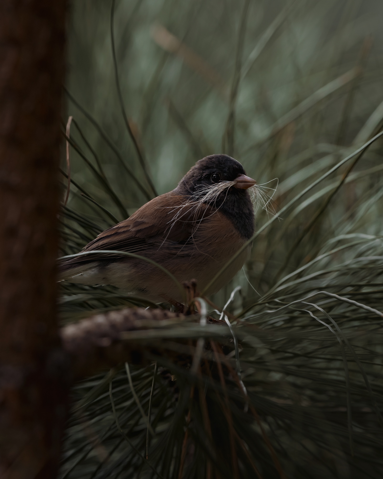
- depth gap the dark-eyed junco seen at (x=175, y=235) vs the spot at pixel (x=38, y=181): 157 mm
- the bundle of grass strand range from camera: 366 mm
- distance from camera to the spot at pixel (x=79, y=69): 371 mm
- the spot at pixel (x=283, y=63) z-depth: 420 mm
